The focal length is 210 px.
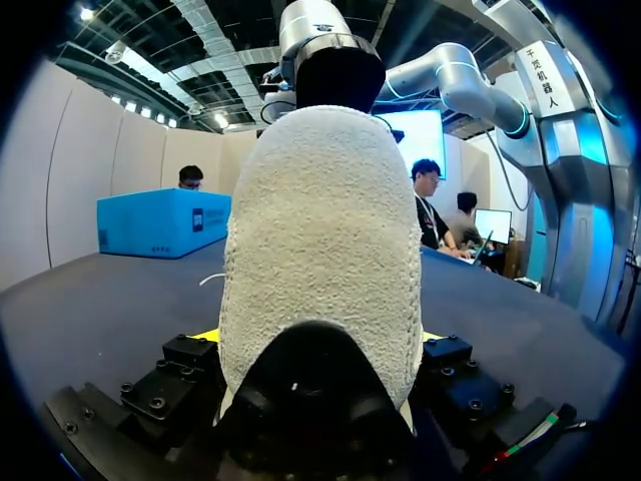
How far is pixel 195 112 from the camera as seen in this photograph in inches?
162.82

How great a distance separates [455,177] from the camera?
2.03 metres

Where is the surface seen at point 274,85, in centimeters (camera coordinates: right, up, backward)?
(-4.6, 16.7, -17.2)

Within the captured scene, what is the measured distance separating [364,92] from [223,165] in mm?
2807

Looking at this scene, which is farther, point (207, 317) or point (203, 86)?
point (203, 86)

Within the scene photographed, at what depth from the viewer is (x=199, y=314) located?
175 millimetres

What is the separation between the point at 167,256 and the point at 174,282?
15.0cm

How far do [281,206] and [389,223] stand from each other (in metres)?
0.03

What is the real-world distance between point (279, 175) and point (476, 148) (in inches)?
126.73

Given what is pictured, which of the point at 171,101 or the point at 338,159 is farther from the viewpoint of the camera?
the point at 171,101

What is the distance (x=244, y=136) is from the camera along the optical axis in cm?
235.4

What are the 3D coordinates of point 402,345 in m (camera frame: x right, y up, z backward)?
(0.025, -0.030, -0.056)

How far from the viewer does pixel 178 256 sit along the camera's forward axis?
36.1cm

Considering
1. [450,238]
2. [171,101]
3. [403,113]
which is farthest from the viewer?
[171,101]

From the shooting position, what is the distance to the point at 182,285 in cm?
23.8

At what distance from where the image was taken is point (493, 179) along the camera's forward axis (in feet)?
7.10

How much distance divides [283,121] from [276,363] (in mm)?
82

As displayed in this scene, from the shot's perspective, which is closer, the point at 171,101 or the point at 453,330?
the point at 453,330

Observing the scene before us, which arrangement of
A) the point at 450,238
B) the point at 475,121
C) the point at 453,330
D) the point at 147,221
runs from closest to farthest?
the point at 453,330 → the point at 147,221 → the point at 450,238 → the point at 475,121

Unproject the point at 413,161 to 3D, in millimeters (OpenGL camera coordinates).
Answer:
(831, 735, -1631)

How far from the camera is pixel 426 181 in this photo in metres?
1.27

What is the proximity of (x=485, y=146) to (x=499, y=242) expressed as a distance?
1965 millimetres

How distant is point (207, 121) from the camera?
449.2 centimetres
